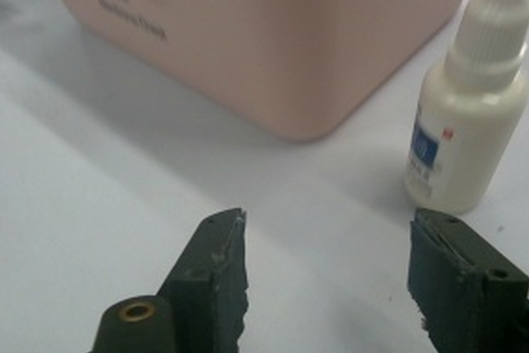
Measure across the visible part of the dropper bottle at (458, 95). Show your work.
Actual size ≈ 3.0 cm
Edges: (424, 84), (521, 116)
Size in pixels = √((521 - 424)² + (116 - 84)²) = 102 px
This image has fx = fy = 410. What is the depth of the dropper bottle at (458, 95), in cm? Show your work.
Depth = focal length · actual size / size in pixels = 410 · 3.0 / 102 = 12.1 cm
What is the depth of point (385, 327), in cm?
13.5
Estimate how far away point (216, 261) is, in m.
0.075
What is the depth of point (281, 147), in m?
0.185
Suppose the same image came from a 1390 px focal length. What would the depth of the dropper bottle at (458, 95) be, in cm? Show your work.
Depth = focal length · actual size / size in pixels = 1390 · 3.0 / 102 = 40.9 cm
